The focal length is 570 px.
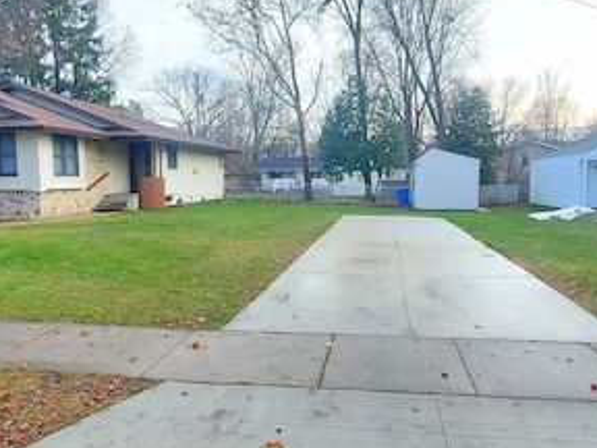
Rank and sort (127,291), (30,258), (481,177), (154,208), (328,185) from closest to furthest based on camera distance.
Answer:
(127,291)
(30,258)
(154,208)
(481,177)
(328,185)

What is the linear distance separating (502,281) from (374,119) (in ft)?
96.6

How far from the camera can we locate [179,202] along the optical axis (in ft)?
88.7

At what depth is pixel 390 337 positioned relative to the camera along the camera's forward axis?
557 centimetres

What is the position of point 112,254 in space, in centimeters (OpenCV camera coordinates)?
(-335, 56, 1016)

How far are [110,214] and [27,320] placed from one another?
47.5 ft

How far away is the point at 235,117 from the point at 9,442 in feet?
191

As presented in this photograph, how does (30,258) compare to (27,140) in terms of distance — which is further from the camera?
(27,140)

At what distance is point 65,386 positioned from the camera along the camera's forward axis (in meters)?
4.26

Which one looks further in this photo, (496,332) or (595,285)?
(595,285)

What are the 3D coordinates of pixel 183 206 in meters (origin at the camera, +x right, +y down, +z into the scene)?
(-5.32, -0.77, 26.10)

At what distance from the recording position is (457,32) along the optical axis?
34.6 m

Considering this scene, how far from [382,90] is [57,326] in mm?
33291

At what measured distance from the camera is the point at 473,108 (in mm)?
34185

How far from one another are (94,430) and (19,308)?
11.7ft

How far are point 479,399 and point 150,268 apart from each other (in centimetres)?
614

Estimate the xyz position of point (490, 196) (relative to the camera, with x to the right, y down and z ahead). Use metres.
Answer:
(10.78, -1.52, 32.10)

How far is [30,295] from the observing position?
7.07 meters

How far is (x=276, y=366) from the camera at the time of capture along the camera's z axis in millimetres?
4737

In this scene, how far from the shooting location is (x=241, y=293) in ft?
24.6

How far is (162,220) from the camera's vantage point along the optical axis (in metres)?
17.3

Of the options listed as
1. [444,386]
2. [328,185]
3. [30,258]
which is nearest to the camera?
[444,386]
